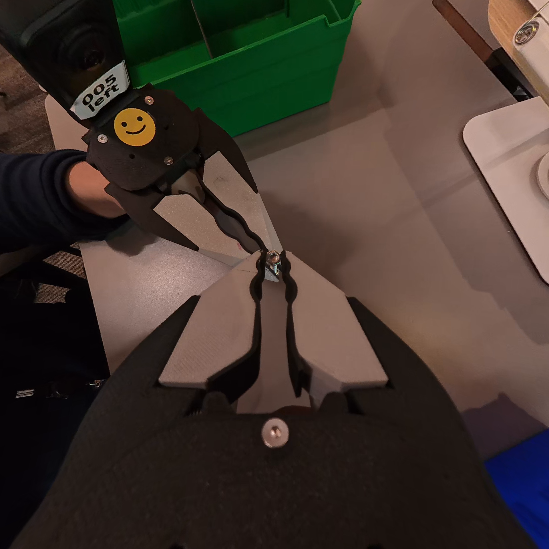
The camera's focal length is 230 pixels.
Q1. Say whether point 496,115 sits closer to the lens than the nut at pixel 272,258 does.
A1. no

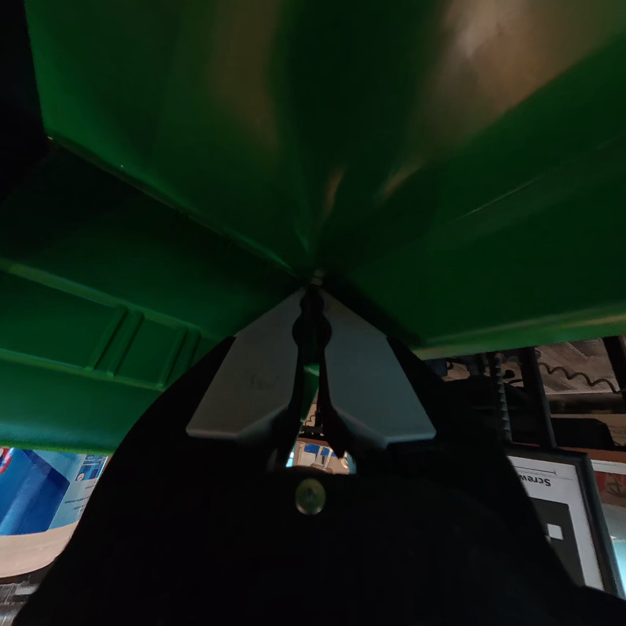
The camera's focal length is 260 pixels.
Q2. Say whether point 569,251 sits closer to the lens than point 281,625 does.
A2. no

